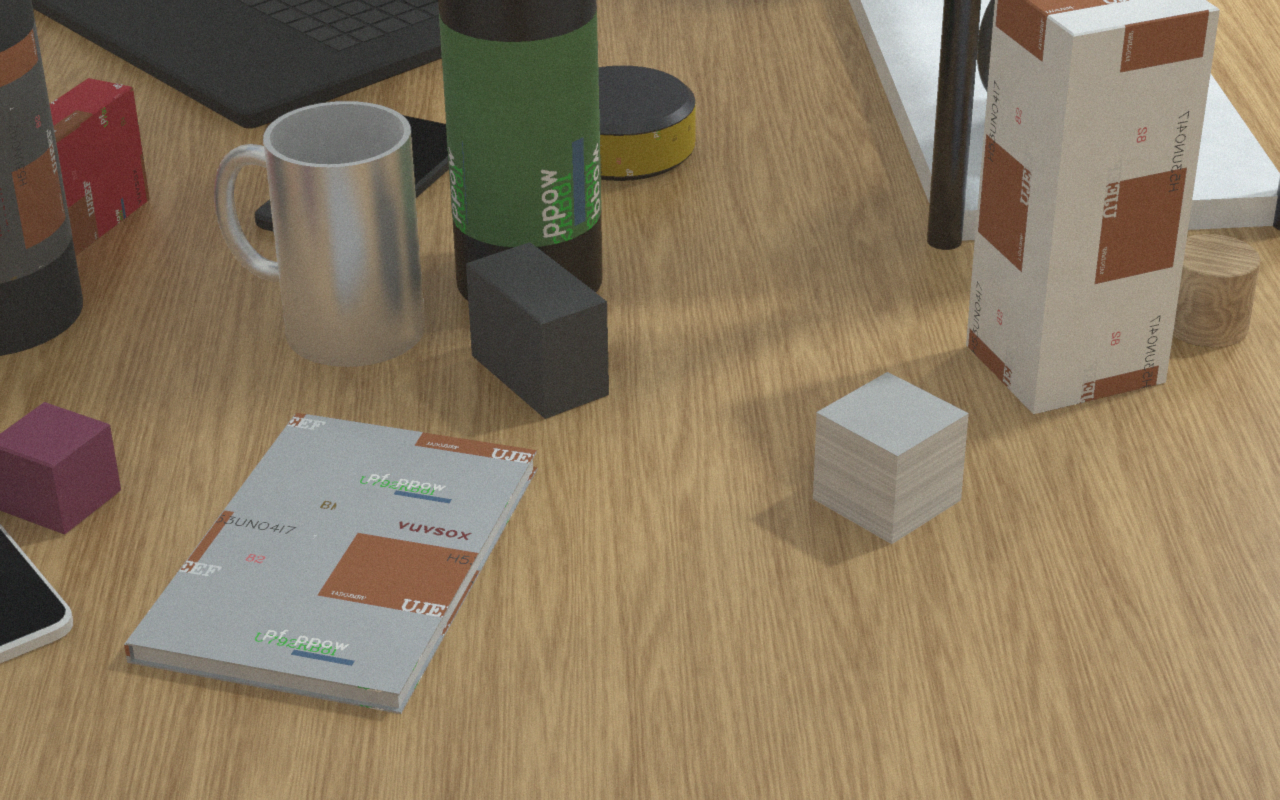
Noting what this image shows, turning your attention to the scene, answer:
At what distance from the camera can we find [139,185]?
1.207m

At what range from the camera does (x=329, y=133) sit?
107.8 cm

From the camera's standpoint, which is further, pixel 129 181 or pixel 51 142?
pixel 129 181

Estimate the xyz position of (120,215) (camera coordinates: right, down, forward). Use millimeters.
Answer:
(-282, -100, 1197)

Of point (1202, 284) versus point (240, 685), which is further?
point (1202, 284)

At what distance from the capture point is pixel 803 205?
120.8 cm

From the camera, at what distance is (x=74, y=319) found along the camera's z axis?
1.112 m

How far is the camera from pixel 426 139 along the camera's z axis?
126.1 cm

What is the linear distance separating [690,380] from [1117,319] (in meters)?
0.203

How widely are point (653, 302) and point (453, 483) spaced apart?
0.194 metres

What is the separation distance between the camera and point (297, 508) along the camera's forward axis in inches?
37.78

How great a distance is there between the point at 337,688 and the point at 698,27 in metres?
0.663

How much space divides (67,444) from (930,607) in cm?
37.7

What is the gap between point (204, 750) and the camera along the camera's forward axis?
2.777 ft

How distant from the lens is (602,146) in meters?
1.219

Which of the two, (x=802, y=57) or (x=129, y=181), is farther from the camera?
(x=802, y=57)

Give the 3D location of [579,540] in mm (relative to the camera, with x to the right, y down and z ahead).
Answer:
(-26, 61, 956)
